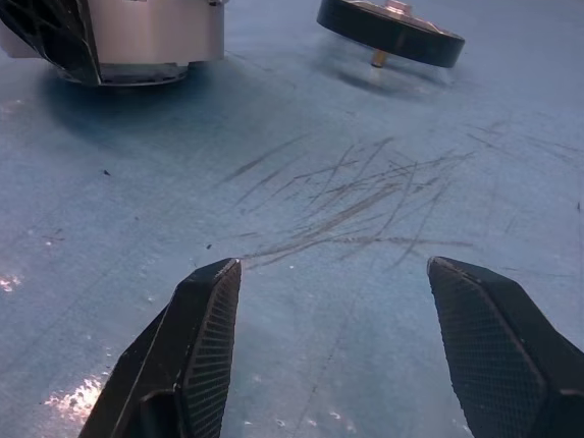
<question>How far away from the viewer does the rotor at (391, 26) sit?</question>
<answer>20.8 centimetres</answer>
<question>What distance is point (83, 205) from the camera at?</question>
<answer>14.6 centimetres</answer>
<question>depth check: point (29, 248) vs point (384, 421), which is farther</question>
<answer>point (29, 248)</answer>
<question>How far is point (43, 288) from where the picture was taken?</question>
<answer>12.2 centimetres</answer>
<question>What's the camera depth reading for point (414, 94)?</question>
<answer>23.5 centimetres</answer>
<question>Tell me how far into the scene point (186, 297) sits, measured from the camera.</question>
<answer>7.9 centimetres</answer>
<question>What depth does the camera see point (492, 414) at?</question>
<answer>7.4 centimetres</answer>
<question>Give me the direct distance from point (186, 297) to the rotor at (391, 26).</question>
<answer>18.7 centimetres</answer>
